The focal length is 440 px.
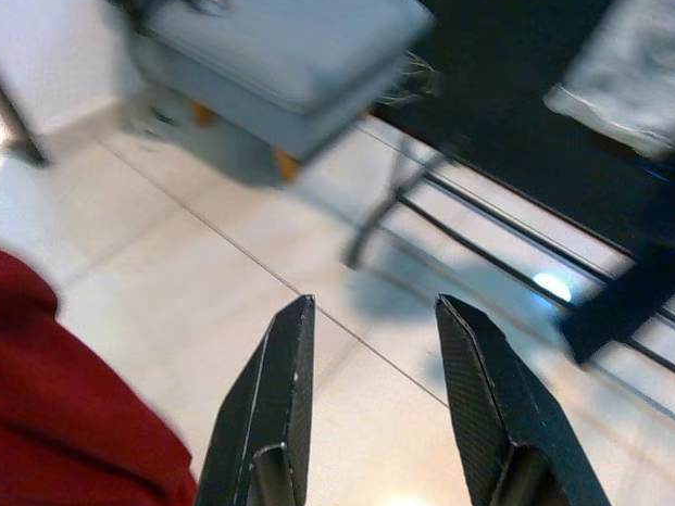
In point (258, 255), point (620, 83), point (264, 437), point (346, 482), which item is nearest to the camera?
point (264, 437)

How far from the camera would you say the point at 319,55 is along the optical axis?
2.849 ft

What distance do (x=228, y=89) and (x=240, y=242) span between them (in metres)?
0.34

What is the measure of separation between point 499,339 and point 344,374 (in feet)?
2.65

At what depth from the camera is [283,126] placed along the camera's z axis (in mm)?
928

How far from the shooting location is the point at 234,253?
3.274 feet

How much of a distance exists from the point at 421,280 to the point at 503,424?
945mm

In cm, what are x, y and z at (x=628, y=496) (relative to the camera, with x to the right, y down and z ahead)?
(51.6, 43.3, 78.1)

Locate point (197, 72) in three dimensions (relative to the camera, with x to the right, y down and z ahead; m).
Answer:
(-0.308, -0.397, 0.961)

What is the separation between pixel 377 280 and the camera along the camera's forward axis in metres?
0.99

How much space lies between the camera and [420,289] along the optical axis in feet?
3.23

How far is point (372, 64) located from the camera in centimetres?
97.1

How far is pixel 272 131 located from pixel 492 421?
950 mm

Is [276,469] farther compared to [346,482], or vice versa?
[346,482]

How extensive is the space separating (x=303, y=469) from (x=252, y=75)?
887 mm

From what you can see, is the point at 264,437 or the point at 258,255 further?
the point at 258,255

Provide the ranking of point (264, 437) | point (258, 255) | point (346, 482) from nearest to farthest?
point (264, 437) < point (346, 482) < point (258, 255)

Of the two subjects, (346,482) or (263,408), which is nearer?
(263,408)

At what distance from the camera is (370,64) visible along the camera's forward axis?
37.83 inches

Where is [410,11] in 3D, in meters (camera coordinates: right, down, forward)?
(0.172, -0.571, 1.030)

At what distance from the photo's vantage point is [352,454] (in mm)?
784

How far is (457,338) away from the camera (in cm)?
9.2

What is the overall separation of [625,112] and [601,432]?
64.9 cm
